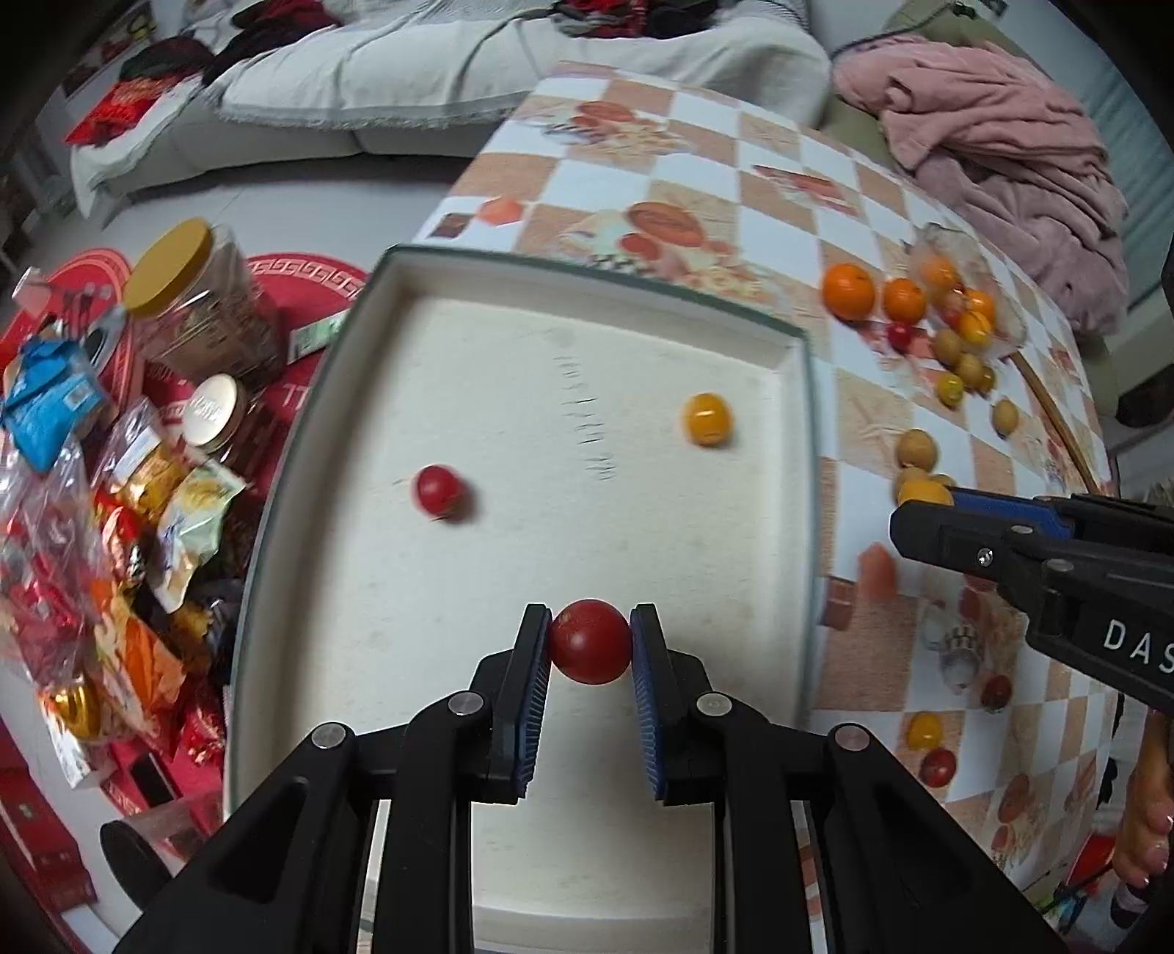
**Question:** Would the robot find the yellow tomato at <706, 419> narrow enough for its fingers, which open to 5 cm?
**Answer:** Yes

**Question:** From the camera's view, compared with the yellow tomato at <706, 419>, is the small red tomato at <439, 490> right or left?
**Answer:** left

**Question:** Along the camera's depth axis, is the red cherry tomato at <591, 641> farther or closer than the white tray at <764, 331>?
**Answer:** closer

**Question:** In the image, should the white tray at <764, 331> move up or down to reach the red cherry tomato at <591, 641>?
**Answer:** down

